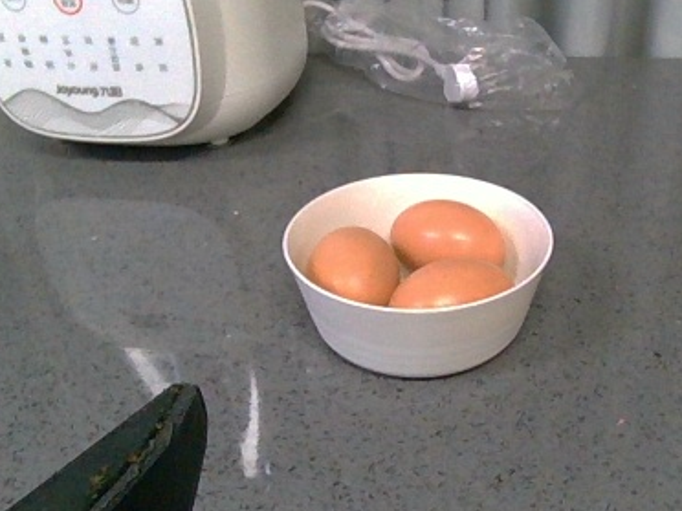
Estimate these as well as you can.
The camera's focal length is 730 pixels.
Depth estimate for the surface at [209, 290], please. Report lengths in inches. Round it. Approximately 15 in
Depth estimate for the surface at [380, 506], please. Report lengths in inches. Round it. Approximately 10 in
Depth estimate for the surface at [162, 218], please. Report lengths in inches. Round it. Approximately 18 in
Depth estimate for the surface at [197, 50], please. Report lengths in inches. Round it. Approximately 18 in
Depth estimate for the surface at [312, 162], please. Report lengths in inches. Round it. Approximately 20 in
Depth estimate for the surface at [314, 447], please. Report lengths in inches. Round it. Approximately 11 in
